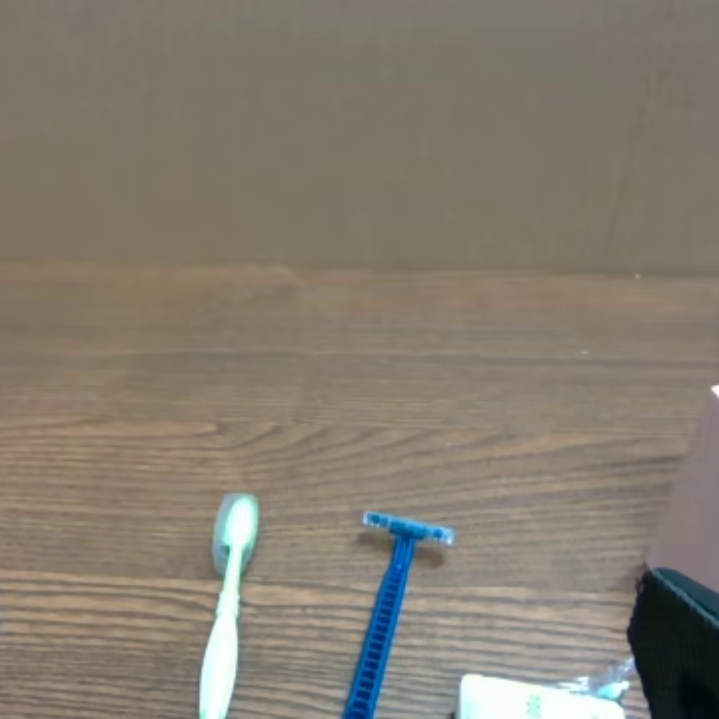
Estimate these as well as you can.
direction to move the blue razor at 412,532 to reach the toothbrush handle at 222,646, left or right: left
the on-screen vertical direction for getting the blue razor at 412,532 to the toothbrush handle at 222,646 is down
